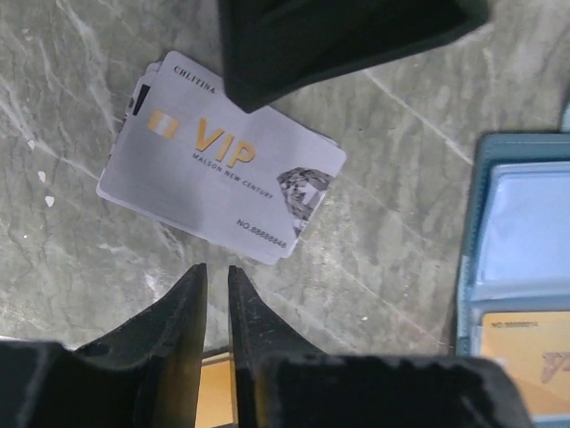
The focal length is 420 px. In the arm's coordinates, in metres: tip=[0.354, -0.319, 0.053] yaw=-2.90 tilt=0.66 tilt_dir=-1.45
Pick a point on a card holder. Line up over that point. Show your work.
Card holder: at (542, 281)
Where the gripper would land: (213, 245)
Offset right in the image ≈ 0.162 m
Offset up in the image ≈ -0.019 m
Image right, in the arm's axes = (cos(yaw), sin(yaw)) = (cos(-2.90), sin(-2.90)) = (-0.971, -0.239)
Image up, in the arm's axes = (-sin(yaw), cos(yaw)) = (0.239, -0.971)
Move = offset right × image right + offset up × image up = 0.162 × (-0.971, -0.239) + (-0.019) × (0.239, -0.971) = (-0.162, -0.020) m
Goal = tip + move = (0.354, -0.319) + (-0.162, -0.020) = (0.192, -0.339) m
Distance to move = √((-0.162)² + (-0.020)²) = 0.163 m
Lined up before the move (within 0.02 m)? 0.163 ≥ 0.02, so no
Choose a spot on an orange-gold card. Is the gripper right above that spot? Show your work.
Orange-gold card: at (562, 351)
Where the gripper would land: (213, 245)
Offset right in the image ≈ 0.177 m
Offset up in the image ≈ -0.057 m
Image right, in the arm's axes = (cos(yaw), sin(yaw)) = (cos(-2.90), sin(-2.90)) = (-0.971, -0.239)
Image up, in the arm's axes = (-sin(yaw), cos(yaw)) = (0.239, -0.971)
Move = offset right × image right + offset up × image up = 0.177 × (-0.971, -0.239) + (-0.057) × (0.239, -0.971) = (-0.185, 0.013) m
Goal = tip + move = (0.354, -0.319) + (-0.185, 0.013) = (0.169, -0.306) m
Distance to move = √((-0.185)² + 0.013²) = 0.185 m
Lined up (within 0.02 m)? 0.185 ≥ 0.02, so no
